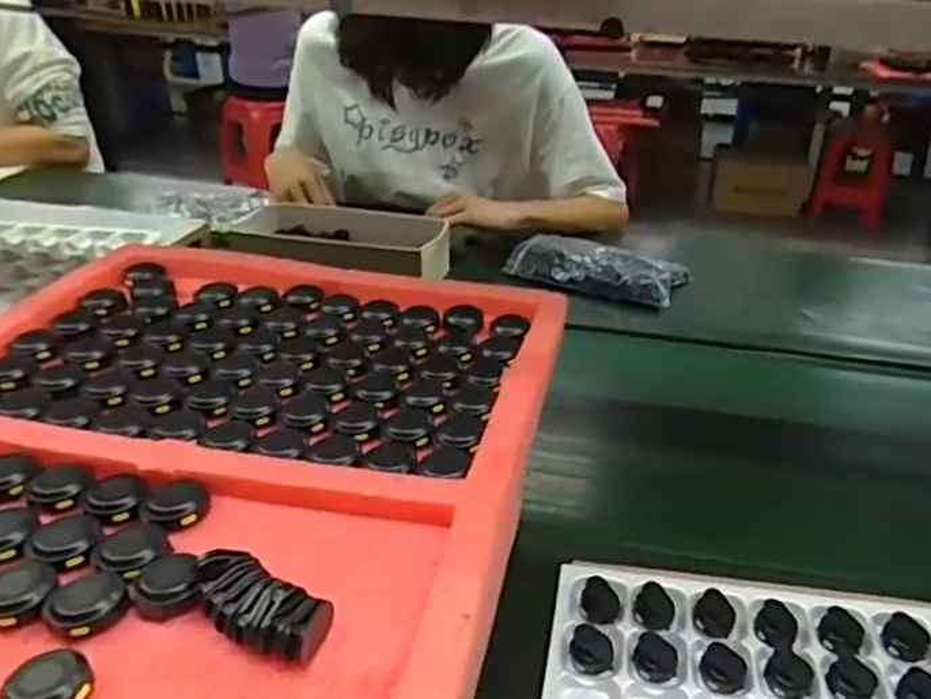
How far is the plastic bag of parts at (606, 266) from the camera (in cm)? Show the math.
Edges: (513, 248), (679, 288)
True size ≈ 25.8 cm
Size in pixels = √((679 − 513)² + (288 − 248)²) = 171 px
Focal length ≈ 760 px
Distance = focal length × true size ÷ size in pixels = 760 × 25.8 ÷ 171 = 114.7 cm
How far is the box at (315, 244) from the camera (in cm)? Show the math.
Edges: (210, 231), (450, 260)
True size ≈ 34.6 cm
Size in pixels = √((450 − 210)² + (260 − 231)²) = 242 px
Distance = focal length × true size ÷ size in pixels = 760 × 34.6 ÷ 242 = 108.7 cm
